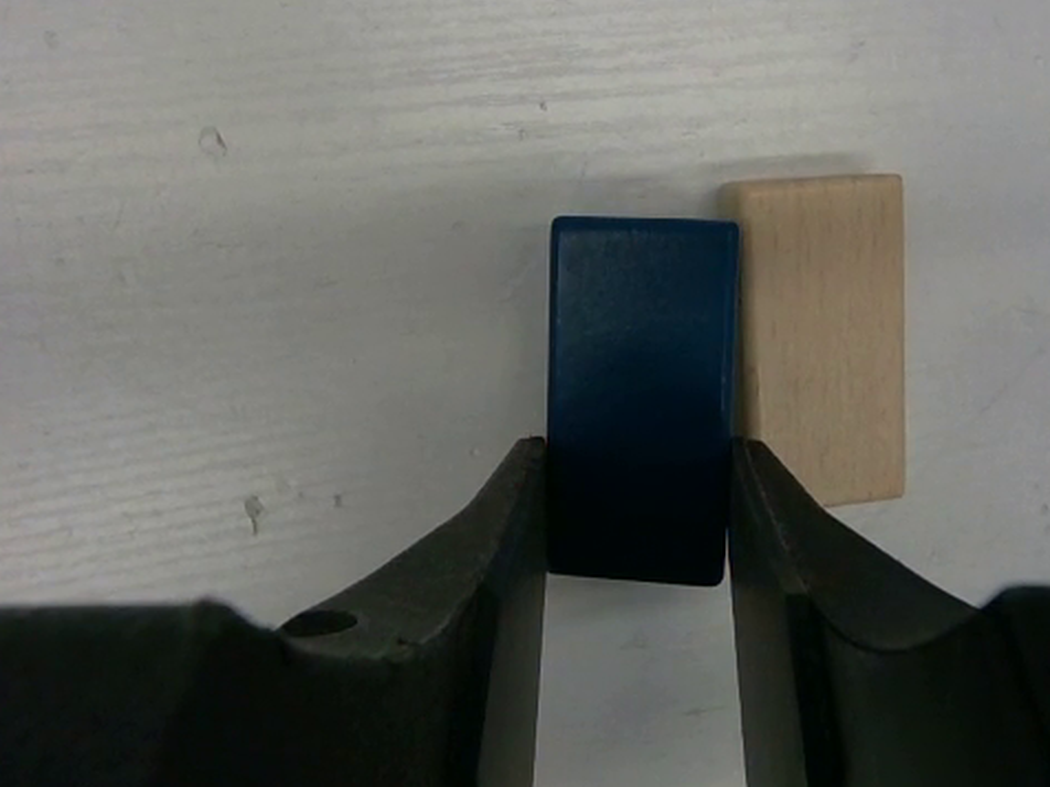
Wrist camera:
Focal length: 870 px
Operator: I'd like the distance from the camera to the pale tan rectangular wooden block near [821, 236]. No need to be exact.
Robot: about 15 cm
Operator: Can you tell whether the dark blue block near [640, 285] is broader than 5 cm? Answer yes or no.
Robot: no
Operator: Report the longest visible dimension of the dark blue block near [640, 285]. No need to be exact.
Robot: about 6 cm
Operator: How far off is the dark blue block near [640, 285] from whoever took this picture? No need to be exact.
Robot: about 14 cm
